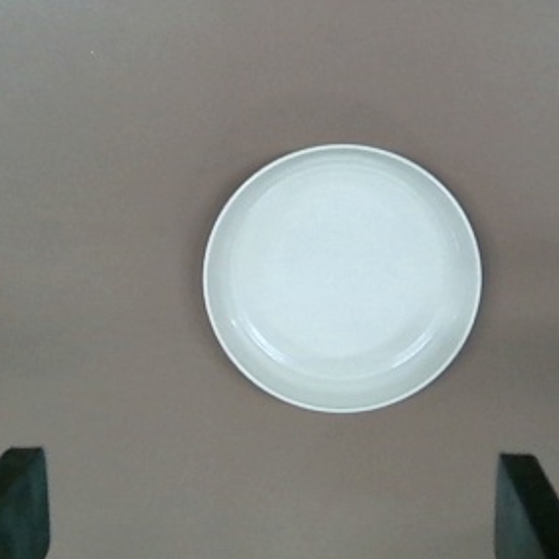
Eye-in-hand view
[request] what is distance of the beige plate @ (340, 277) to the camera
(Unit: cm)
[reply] 56.7 cm
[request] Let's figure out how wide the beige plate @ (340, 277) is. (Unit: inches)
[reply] 7.8 in
